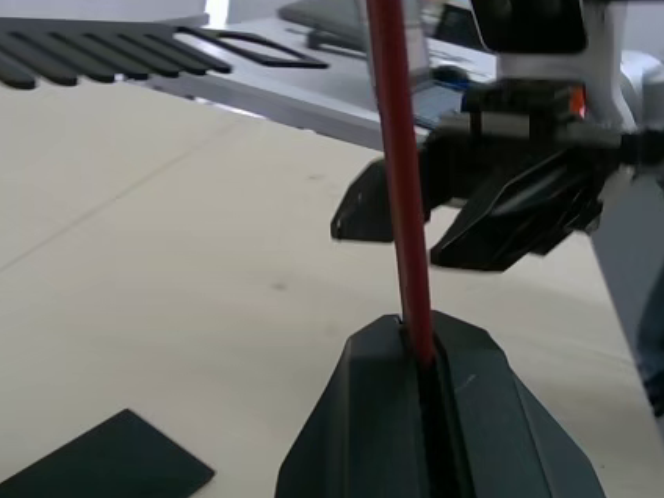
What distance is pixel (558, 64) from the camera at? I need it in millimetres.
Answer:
That's 212 millimetres.
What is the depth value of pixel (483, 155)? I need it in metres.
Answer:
Roughly 0.222 metres from the viewpoint.
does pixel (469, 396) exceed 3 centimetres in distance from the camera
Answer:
yes
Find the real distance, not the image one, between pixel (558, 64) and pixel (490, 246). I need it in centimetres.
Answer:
roughly 8.1 centimetres
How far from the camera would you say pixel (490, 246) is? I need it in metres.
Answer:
I'd estimate 0.174 metres.
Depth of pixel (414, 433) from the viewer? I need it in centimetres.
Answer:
It's about 6.6 centimetres away.
